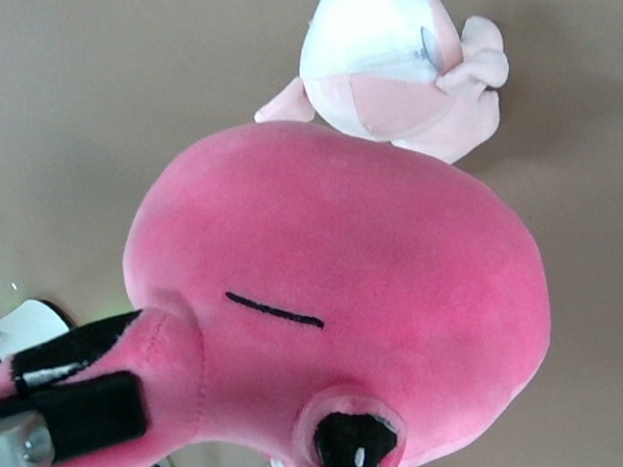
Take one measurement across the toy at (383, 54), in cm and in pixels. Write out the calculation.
True size ≈ 12.3 cm
Endpoints: (305, 38), (506, 81)
Size in pixels = √((506 − 305)² + (81 − 38)²) = 206 px
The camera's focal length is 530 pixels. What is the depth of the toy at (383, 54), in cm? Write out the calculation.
Depth = focal length × true size / size in pixels = 530 × 12.3 / 206 = 31.6 cm
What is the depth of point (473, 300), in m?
0.17
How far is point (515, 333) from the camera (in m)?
0.18
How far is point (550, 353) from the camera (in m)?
0.52
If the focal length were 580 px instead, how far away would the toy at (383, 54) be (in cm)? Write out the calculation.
Depth = focal length × true size / size in pixels = 580 × 12.3 / 206 = 34.6 cm
